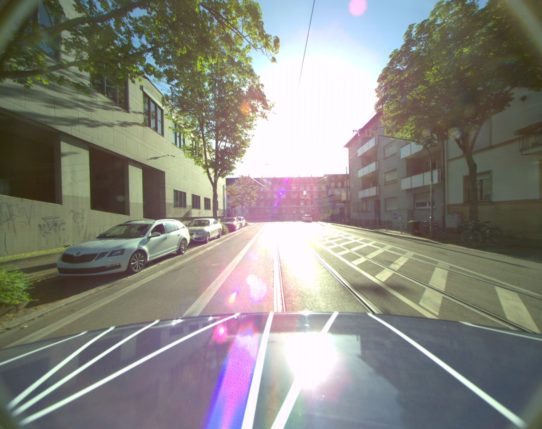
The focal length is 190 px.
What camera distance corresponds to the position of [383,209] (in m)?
21.2

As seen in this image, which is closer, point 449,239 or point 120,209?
point 449,239

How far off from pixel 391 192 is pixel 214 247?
60.7 feet

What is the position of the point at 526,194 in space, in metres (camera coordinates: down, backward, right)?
(-1.05, -9.11, 12.16)

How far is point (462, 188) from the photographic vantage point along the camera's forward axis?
40.1 feet

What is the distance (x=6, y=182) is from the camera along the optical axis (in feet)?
37.7

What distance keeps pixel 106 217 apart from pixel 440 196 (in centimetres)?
2176

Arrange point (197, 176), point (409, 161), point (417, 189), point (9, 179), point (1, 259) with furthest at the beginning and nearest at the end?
point (197, 176)
point (409, 161)
point (417, 189)
point (9, 179)
point (1, 259)

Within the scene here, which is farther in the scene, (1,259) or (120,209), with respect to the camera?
(120,209)

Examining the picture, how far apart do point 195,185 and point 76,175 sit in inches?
526

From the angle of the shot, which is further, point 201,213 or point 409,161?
point 201,213

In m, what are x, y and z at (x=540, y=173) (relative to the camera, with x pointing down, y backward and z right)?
(-1.93, -8.62, 12.14)

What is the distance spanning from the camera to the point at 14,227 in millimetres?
6863

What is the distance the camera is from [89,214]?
31.8 feet

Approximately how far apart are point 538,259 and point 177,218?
21731 millimetres

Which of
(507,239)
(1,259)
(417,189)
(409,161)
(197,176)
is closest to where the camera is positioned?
(1,259)

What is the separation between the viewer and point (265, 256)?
25.4 ft

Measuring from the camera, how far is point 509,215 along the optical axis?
32.0ft

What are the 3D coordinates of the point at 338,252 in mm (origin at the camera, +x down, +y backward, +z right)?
(1536, -8250, 2877)

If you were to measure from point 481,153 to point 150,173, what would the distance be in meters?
23.2

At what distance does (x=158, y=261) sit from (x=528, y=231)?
16236mm

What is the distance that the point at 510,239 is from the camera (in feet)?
32.0

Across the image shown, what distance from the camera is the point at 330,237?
13.4 metres
